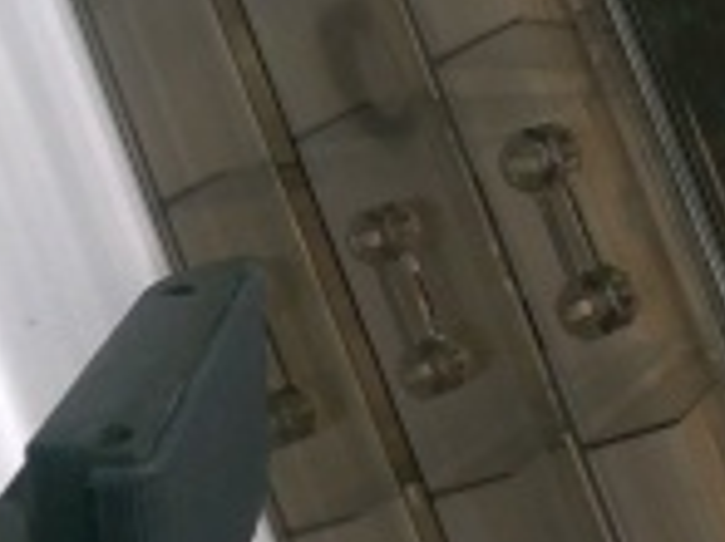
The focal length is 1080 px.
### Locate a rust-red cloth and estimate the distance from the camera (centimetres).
I don't see any rust-red cloth in this image.

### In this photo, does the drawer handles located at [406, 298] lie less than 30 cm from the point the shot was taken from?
yes

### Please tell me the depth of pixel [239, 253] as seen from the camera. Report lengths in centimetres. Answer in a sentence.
The distance from the camera to pixel [239, 253] is 21.1 cm.

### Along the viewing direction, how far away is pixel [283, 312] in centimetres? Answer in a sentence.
The image puts pixel [283, 312] at a depth of 20.7 cm.

